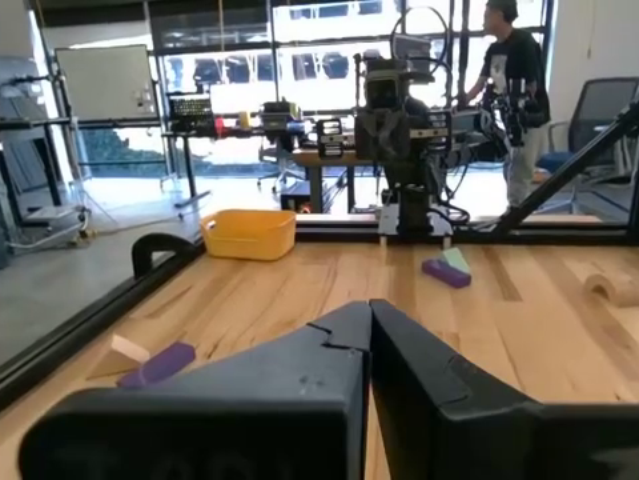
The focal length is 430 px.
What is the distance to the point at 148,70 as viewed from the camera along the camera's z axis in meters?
4.185

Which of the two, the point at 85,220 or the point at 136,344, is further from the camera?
the point at 85,220

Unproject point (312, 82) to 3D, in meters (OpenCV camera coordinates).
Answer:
(-0.072, -1.551, 4.257)

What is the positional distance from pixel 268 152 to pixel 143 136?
132.2 centimetres

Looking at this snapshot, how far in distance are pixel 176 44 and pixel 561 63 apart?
3.674 meters

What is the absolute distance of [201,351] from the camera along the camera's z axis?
458mm

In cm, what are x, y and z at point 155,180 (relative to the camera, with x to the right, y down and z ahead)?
(-182.0, -65.4, 479.6)

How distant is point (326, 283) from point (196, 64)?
168.29 inches

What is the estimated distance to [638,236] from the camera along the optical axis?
68.0 cm

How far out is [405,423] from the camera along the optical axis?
7.1 cm

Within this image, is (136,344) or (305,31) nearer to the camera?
(136,344)

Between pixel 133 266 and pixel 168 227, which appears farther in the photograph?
pixel 168 227

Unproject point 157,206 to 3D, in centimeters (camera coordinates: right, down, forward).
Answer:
(-164.1, -34.3, 439.5)

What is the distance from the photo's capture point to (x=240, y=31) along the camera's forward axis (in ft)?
13.760

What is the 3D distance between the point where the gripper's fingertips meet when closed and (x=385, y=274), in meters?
0.531

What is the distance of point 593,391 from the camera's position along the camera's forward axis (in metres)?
0.364

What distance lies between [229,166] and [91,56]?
5.420ft

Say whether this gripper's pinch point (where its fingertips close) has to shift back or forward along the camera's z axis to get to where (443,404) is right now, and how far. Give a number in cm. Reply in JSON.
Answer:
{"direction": "back", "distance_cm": 5.2}

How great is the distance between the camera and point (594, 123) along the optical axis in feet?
12.031

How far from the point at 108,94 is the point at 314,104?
202.2 cm

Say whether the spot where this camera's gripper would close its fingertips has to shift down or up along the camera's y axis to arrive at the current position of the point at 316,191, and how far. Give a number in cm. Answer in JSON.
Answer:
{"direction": "up", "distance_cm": 26.4}

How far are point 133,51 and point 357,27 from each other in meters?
2.150

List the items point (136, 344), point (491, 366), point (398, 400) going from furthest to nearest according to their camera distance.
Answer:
1. point (136, 344)
2. point (491, 366)
3. point (398, 400)

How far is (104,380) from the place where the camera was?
1.354ft

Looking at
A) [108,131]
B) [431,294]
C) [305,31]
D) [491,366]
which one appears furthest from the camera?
[108,131]

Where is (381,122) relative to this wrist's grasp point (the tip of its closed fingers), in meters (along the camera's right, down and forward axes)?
(0.070, -0.175, 0.460)

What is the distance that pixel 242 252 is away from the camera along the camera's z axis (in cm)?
70.5
